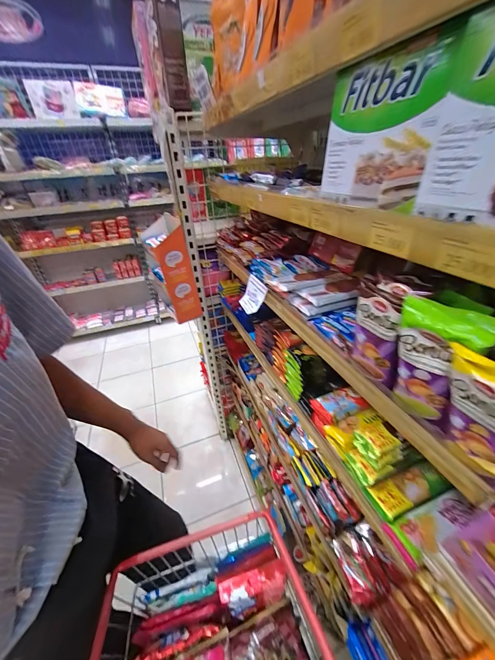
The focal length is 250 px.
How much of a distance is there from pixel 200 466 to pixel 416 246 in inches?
62.91

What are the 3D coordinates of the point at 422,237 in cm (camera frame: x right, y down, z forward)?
(15.8, -8.3, 22.9)

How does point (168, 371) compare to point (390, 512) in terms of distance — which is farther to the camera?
point (168, 371)

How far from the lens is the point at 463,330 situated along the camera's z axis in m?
0.214

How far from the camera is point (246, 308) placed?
2.132 ft

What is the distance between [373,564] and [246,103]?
1.031 metres

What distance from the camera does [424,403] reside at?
0.268 meters

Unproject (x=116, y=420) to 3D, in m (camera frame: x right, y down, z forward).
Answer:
(-0.255, 0.176, 0.495)

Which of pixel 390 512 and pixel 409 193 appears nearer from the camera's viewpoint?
pixel 409 193

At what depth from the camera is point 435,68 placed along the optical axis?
0.655 ft

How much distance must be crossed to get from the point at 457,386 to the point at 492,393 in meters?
0.029

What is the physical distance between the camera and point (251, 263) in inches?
27.35

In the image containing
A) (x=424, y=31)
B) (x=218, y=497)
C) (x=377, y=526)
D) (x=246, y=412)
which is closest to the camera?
(x=424, y=31)

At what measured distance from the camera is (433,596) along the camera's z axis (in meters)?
0.305

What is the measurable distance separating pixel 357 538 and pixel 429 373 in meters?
0.525

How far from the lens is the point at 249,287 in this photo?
0.667m

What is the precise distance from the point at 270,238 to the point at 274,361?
38.9 cm

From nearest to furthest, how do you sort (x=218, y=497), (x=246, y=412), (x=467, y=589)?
(x=467, y=589) < (x=246, y=412) < (x=218, y=497)

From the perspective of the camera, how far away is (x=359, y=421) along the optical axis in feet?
1.575

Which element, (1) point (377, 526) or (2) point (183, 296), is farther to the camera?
(2) point (183, 296)

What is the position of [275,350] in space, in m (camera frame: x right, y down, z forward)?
(0.071, 0.054, 0.659)

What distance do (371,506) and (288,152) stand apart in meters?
1.200

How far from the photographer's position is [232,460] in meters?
1.481
